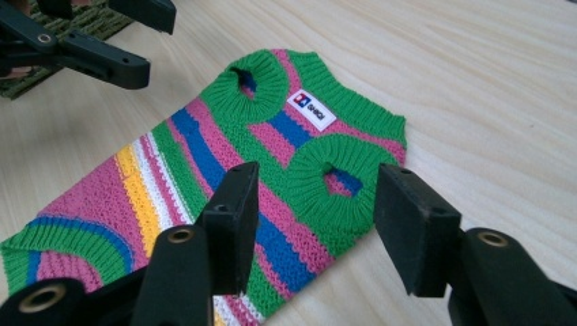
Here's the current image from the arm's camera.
the spot at pixel [408, 150] depth (from camera) (millimeters) = 181
the spot at pixel [433, 98] depth (from camera) (millimeters) = 193
the spot at pixel [462, 194] depth (from camera) (millimeters) = 161
the spot at pixel [525, 181] depth (from camera) (millimeters) = 157
the spot at pixel [293, 46] depth (from camera) (millimeters) = 245
the spot at pixel [359, 290] depth (from camera) (millimeters) = 151
the spot at pixel [256, 113] range from camera (millimeters) = 210
